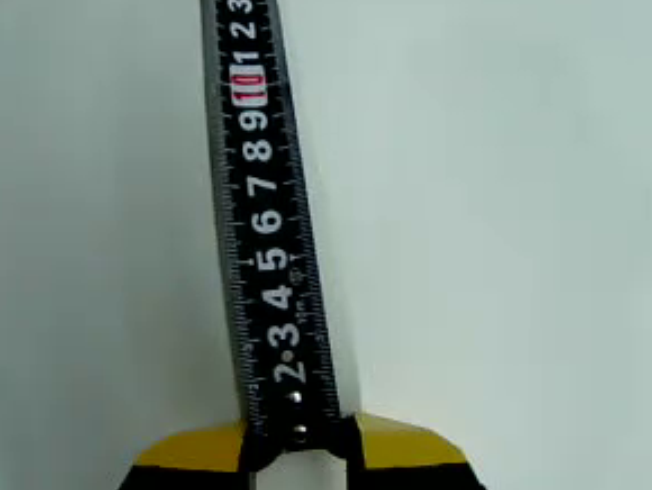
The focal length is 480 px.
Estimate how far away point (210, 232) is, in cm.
13.9
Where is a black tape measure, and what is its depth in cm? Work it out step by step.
Position in the image: (264, 223)
Endpoints: (213, 147), (295, 134)
Size in the image = sqrt((295 - 213)^2 + (147 - 134)^2) = 83 px
Physical size ≈ 2.2 cm
Distance = focal length * physical size / size in the image = 480 * 2.2 / 83 = 12.7 cm
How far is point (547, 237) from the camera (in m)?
0.137
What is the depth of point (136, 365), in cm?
13.2
